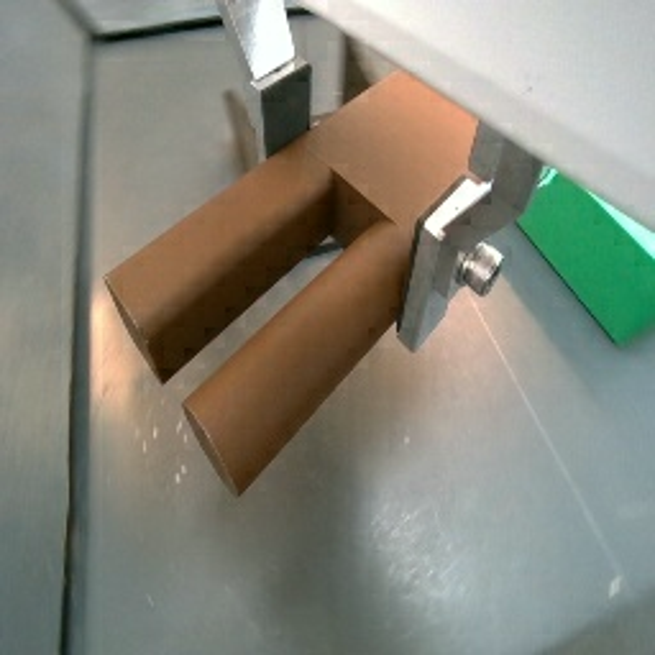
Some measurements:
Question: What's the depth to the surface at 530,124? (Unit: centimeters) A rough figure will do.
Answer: 6 cm

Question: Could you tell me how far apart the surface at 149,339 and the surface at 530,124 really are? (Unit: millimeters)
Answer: 104 mm

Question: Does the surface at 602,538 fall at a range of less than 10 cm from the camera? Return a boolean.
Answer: false

